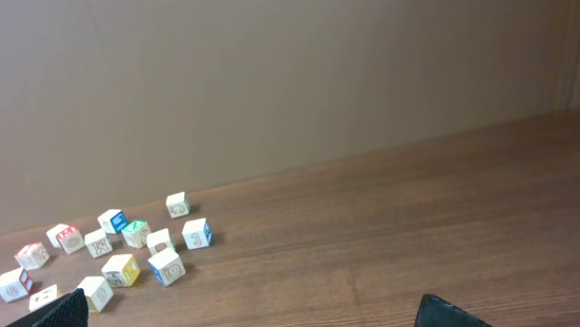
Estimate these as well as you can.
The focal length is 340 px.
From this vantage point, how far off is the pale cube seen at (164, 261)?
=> I'd estimate 40.7 centimetres.
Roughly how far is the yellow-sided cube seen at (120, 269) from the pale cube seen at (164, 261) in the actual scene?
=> It's about 5.9 centimetres.
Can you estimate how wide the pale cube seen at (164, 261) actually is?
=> I'd estimate 3.4 centimetres.
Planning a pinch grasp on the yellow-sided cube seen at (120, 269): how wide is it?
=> I'd say 4.4 centimetres.
